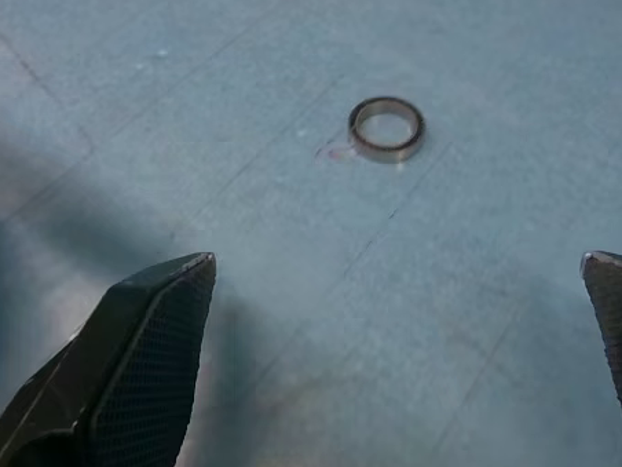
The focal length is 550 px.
Give me the depth of the point at x=512, y=292.
(A) 11.9 centimeters
(B) 26.0 centimeters
-> A
Report the depth value at the point at x=251, y=321.
(A) 4.6 centimeters
(B) 19.1 centimeters
(C) 11.9 centimeters
(D) 7.3 centimeters
-> C
Given the point at x=491, y=29 and the point at x=489, y=181, return the one farther from the camera.
(A) the point at x=489, y=181
(B) the point at x=491, y=29
-> B
How far does the point at x=589, y=62 sit from the point at x=394, y=283?
(A) 2.3 centimeters
(B) 9.9 centimeters
(C) 4.8 centimeters
(D) 1.1 centimeters
-> B
Estimate how far from the lens the point at x=530, y=429 is.
(A) 26.8 centimeters
(B) 16.6 centimeters
(C) 10.2 centimeters
-> C
How much distance separates the camera from the point at x=589, y=62?
(A) 15.9 centimeters
(B) 8.9 centimeters
-> A
